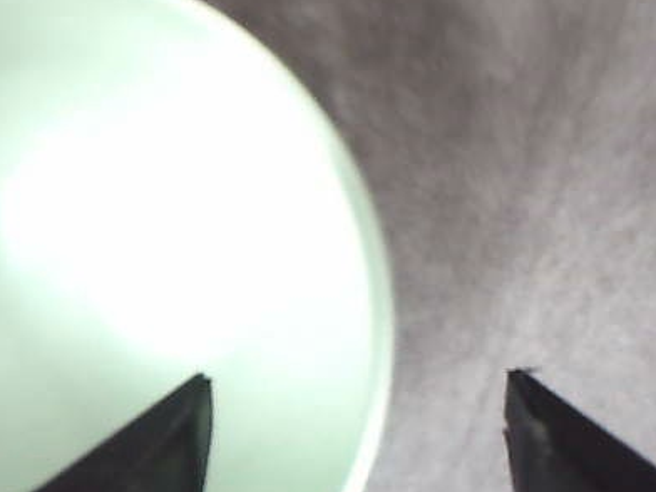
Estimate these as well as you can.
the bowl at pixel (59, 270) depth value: 21.0 centimetres
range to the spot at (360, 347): 17.0 centimetres
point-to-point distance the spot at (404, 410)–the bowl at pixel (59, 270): 10.1 centimetres
